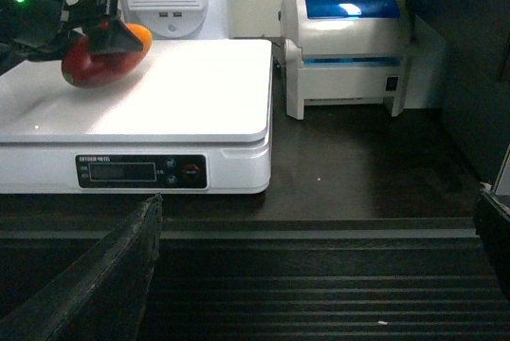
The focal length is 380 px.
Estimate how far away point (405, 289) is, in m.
0.442
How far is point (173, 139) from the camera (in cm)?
37.0
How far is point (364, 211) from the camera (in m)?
0.403
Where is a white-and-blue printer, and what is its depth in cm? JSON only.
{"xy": [345, 29], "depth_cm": 50.4}
